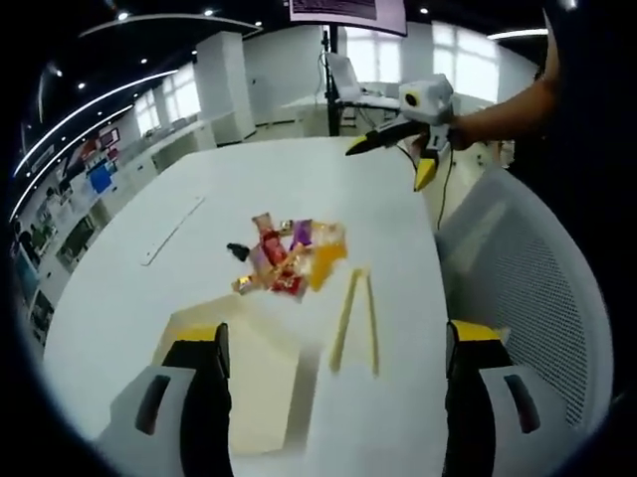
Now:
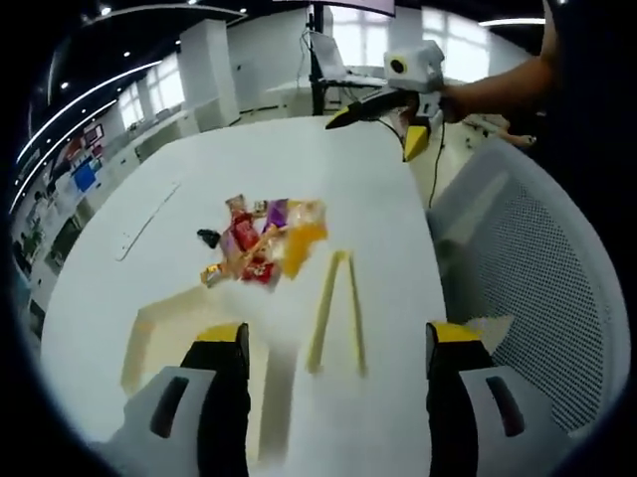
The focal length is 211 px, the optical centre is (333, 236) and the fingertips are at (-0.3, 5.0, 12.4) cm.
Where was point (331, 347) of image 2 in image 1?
[350, 352]
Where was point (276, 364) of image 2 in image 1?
[303, 366]
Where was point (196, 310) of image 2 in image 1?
[228, 316]
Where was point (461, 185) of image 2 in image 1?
[465, 212]
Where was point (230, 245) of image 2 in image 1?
[261, 260]
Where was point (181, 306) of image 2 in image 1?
[214, 312]
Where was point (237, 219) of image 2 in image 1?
[265, 236]
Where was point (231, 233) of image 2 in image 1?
[261, 248]
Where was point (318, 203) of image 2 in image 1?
[339, 225]
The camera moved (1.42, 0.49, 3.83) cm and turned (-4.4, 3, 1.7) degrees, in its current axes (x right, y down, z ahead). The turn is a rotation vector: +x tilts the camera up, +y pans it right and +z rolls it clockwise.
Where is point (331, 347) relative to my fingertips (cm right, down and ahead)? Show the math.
In image 1: (350, 352)
Lens distortion: too large to triangulate
Depth ~ 18.8 cm
Right of the camera ~ -0.2 cm
Down from the camera ~ 11.1 cm
Offset = (right, down, depth) - fingertips = (-0.2, 11.1, 18.8) - (-0.3, 5.0, 12.4) = (0.1, 6.1, 6.4) cm
Would the fingertips close on that exact spot? no
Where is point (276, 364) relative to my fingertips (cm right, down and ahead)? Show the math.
In image 1: (303, 366)
Lens distortion: too large to triangulate
Depth ~ 17.5 cm
Right of the camera ~ -5.7 cm
Down from the camera ~ 12.7 cm
Offset = (right, down, depth) - fingertips = (-5.7, 12.7, 17.5) - (-0.3, 5.0, 12.4) = (-5.4, 7.7, 5.1) cm
Would the fingertips close on that exact spot? no
